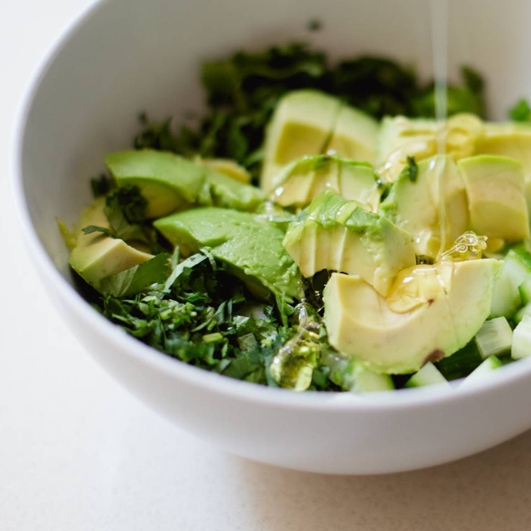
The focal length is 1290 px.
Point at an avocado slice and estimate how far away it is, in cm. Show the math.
Position in the image: (410, 314)
Edge pixels: (328, 334), (490, 294)
Size in pixels = √((490 - 328)² + (334 - 294)²) = 167 px
Actual size ≈ 4.6 cm
Depth = focal length × actual size / size in pixels = 1290 × 4.6 / 167 = 35.5 cm
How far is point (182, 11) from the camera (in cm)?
42.8
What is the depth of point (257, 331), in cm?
36.3
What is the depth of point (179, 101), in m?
0.442
